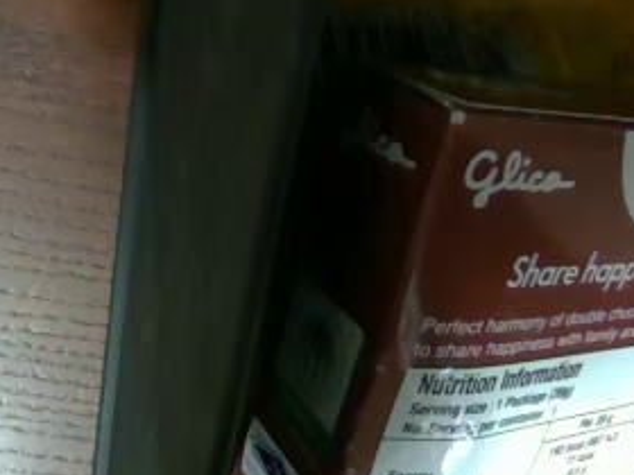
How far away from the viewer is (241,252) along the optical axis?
7.9 centimetres

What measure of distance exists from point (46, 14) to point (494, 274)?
91mm

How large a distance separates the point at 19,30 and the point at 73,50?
1.0cm

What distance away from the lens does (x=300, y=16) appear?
7.0cm

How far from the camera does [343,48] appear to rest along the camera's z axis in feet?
0.358

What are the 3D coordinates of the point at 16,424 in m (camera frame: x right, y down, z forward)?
(-0.065, 0.041, 0.151)

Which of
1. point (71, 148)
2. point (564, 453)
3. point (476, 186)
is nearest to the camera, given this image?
point (476, 186)

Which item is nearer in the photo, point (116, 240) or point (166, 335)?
point (166, 335)

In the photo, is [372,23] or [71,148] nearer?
[372,23]

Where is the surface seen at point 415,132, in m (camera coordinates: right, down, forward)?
(0.010, -0.011, 0.078)

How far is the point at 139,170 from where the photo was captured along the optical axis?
0.139 metres

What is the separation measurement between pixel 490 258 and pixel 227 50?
3.9 centimetres

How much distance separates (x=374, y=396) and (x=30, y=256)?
8.5 centimetres

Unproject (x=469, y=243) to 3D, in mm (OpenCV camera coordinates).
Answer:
(16, 1, 81)

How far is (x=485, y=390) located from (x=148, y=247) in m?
0.064

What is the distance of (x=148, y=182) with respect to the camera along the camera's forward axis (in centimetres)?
13.3

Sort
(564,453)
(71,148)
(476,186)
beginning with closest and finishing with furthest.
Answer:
(476,186) < (564,453) < (71,148)

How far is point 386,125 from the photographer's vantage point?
0.081 m

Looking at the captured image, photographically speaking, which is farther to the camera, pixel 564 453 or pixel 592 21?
pixel 592 21

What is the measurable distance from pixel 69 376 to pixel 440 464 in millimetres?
90

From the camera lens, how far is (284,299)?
9.4cm

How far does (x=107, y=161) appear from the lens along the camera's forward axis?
0.140 meters

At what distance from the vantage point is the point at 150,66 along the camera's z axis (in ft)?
0.441
